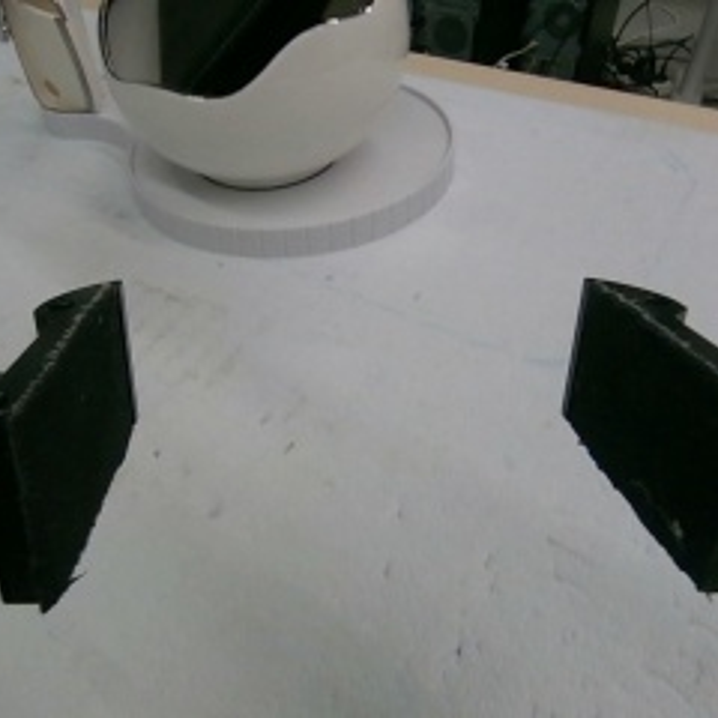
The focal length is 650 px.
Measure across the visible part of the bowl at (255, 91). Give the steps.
Real span: about 11.8 cm
Edges: (112, 94), (393, 94)
Apparent span = 393 - 112 = 281 px
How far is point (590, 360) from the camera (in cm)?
10.6
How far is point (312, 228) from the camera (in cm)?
27.9
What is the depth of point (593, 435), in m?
0.105
